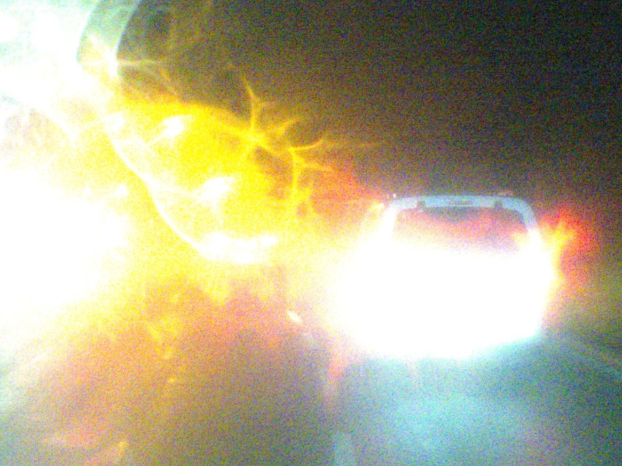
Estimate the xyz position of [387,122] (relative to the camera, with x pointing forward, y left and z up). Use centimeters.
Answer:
(1624, -68, 97)

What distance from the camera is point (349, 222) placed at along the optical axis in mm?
16245

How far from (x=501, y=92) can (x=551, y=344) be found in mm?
2268

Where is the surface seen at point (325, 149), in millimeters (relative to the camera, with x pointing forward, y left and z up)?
(16129, -134, 734)

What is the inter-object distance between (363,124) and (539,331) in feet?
7.92

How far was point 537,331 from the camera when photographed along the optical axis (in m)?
16.3

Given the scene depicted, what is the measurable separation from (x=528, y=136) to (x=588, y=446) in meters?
2.79

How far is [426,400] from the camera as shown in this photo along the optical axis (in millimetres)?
16223

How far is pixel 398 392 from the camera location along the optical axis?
1625 centimetres

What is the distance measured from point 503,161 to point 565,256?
3.40 ft

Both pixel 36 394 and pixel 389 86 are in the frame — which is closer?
pixel 389 86

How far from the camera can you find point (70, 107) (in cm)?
5267

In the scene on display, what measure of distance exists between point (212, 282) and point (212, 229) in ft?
4.17

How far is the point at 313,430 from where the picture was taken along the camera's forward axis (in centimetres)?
1602

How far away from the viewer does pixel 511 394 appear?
16233mm

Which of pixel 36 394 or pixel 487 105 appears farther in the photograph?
pixel 36 394

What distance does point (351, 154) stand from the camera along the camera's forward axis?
1639 cm

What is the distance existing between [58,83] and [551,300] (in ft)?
124

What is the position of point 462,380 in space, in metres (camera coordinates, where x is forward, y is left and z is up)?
(16.23, -1.34, -1.30)

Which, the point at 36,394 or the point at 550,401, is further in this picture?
the point at 36,394

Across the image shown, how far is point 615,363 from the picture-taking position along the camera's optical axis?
16.2 meters
